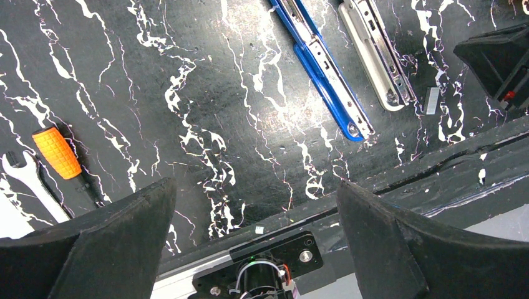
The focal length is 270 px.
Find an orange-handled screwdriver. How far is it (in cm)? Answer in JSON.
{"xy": [52, 144], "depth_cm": 30.5}
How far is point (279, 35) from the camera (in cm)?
31.8
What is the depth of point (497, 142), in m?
0.40
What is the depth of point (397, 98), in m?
0.34
